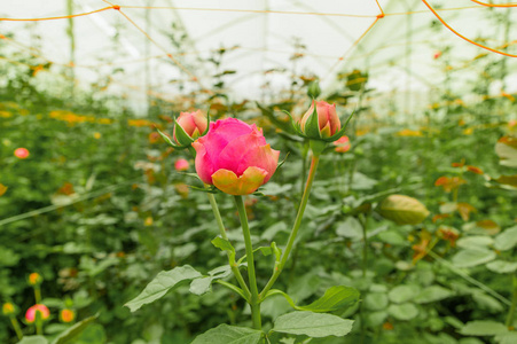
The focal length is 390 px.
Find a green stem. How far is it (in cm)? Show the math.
Pixel: (294, 227)
Opposite edges: (263, 298), (319, 156)
Apparent size = sqrt((319 - 263)**2 + (298 - 156)**2) = 153 px
Real size ~ 9.8 cm
Distance from the camera = focal length * real size / apparent size = 390 * 9.8 / 153 = 25.0 cm
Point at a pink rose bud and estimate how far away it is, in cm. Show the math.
Pixel: (235, 157)
Opposite edges: (194, 142), (274, 172)
Apparent size = sqrt((274 - 194)**2 + (172 - 142)**2) = 85 px
Real size ~ 4.5 cm
Distance from the camera = focal length * real size / apparent size = 390 * 4.5 / 85 = 20.6 cm
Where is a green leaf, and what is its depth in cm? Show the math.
Pixel: (326, 301)
Opposite edges: (264, 298), (358, 298)
Apparent size = 358 - 264 = 94 px
Real size ~ 5.4 cm
Distance from the camera = focal length * real size / apparent size = 390 * 5.4 / 94 = 22.4 cm
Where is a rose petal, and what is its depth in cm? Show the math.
Pixel: (239, 182)
Opposite edges: (213, 182), (265, 177)
Apparent size = sqrt((265 - 213)**2 + (182 - 177)**2) = 52 px
Real size ~ 2.6 cm
Distance from the camera = focal length * real size / apparent size = 390 * 2.6 / 52 = 19.5 cm
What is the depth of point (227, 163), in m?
0.201
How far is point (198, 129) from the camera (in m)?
0.245
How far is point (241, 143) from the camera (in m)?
0.199
